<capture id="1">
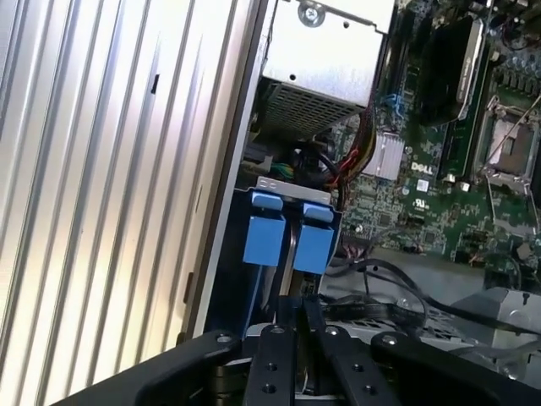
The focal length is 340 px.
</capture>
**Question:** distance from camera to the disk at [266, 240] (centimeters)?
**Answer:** 18.7 centimetres

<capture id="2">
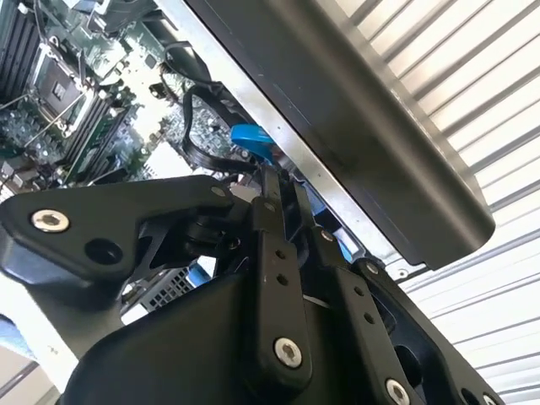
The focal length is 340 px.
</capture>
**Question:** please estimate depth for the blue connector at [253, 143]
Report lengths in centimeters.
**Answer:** 17.0 centimetres

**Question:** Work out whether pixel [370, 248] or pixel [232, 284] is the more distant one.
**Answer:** Pixel [370, 248]

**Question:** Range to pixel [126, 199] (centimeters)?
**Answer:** 8.7 centimetres

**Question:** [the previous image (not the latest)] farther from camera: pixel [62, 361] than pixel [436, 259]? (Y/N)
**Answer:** N

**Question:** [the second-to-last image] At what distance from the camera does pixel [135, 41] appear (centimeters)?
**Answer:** 31.7 centimetres

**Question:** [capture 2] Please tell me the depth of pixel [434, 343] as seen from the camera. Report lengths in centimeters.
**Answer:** 9.1 centimetres

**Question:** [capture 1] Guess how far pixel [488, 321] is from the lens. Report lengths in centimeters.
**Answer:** 29.3 centimetres

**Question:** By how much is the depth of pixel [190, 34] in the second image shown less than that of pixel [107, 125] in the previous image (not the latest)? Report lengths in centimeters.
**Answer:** 16.3 centimetres

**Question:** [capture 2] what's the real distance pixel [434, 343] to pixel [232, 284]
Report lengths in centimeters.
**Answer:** 5.8 centimetres

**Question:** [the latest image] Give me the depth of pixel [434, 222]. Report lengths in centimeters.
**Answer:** 14.4 centimetres

